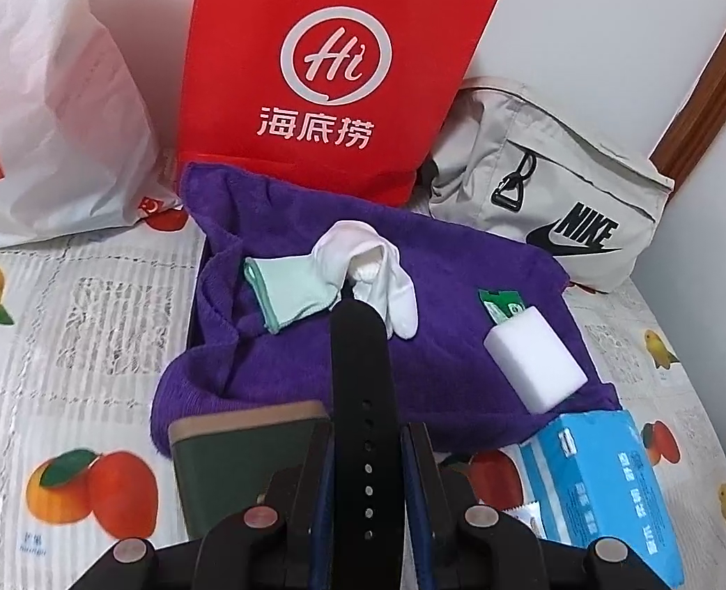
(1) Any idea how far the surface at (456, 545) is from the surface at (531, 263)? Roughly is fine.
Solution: approx. 401 millimetres
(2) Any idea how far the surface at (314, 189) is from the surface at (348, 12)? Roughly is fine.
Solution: approx. 165 millimetres
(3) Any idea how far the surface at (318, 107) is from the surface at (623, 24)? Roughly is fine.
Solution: approx. 452 millimetres
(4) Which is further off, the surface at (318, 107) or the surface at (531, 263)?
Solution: the surface at (531, 263)
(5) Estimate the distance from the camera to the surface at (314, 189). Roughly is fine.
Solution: approx. 383 millimetres
